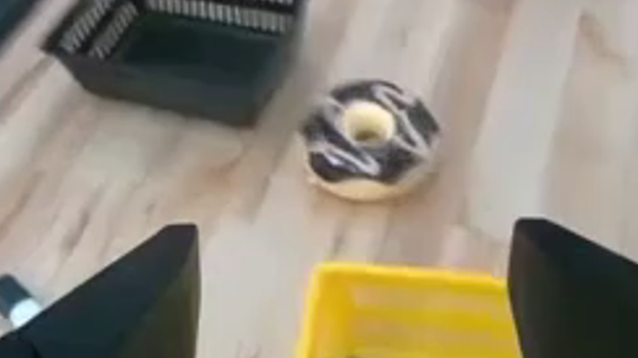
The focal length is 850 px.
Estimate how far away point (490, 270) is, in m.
0.46
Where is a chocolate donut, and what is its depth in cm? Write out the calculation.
Pixel: (372, 126)
Endpoints: (304, 141), (435, 141)
Size in pixels = 435 - 304 = 131 px
Actual size ≈ 7.7 cm
Distance from the camera = focal length · actual size / size in pixels = 850 · 7.7 / 131 = 50.0 cm
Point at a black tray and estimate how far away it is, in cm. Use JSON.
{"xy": [173, 37], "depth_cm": 62.0}
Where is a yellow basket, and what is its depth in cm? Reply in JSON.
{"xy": [419, 320], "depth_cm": 42.3}
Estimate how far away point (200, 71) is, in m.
0.59
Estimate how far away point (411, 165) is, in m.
0.49
